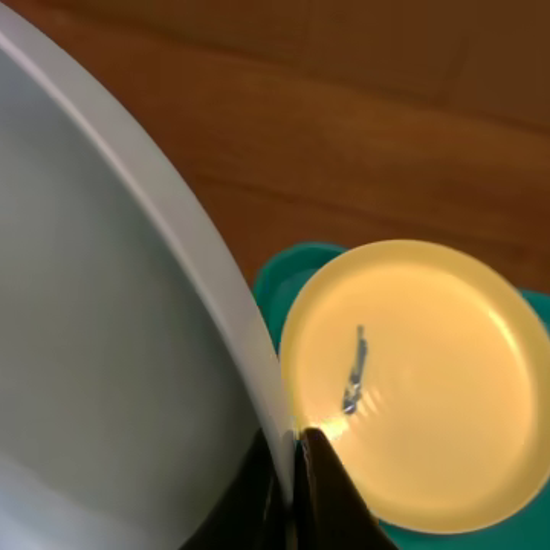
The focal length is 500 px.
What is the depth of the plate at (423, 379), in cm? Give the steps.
Physical size ≈ 18.9 cm
Opposite edges: (324, 266), (531, 498)
Size in the image = √((531 - 324)² + (498 - 266)²) = 311 px
Distance = focal length · physical size / size in the image = 500 · 18.9 / 311 = 30.4 cm
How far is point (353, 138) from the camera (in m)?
0.452
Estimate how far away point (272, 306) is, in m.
0.345
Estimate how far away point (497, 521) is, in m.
0.277
